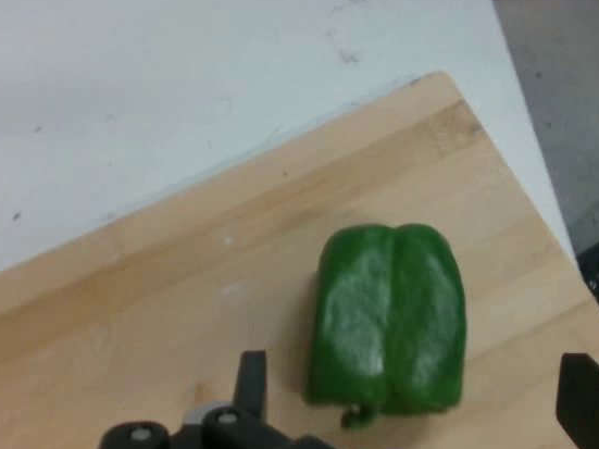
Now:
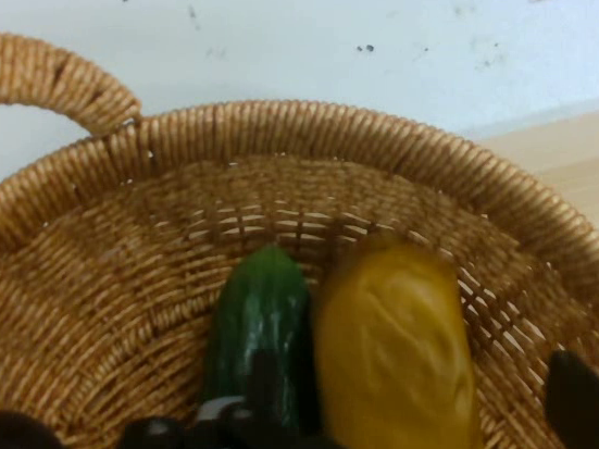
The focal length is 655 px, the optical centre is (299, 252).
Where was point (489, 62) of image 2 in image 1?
out of view
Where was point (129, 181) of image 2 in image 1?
out of view
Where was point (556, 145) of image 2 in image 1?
out of view
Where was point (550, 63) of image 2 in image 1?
out of view
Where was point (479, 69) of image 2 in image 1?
out of view
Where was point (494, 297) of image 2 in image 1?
out of view
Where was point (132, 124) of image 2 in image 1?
out of view
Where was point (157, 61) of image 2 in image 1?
out of view
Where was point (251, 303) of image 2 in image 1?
out of view
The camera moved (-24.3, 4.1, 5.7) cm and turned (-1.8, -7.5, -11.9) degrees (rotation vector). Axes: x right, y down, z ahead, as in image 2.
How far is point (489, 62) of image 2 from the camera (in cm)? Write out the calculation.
In image 1: out of view, so can't triangulate
Estimated depth ≈ 29.9 cm
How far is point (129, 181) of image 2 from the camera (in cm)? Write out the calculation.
In image 1: out of view, so can't triangulate
Estimated depth ≈ 21.5 cm
